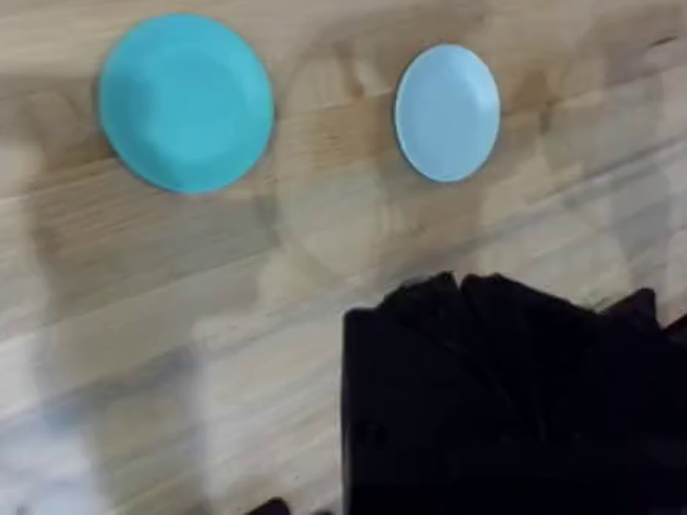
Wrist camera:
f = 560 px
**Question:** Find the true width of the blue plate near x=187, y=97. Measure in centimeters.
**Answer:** Maybe 11.4 centimeters.

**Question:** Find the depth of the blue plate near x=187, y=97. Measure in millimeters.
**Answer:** About 371 millimeters.

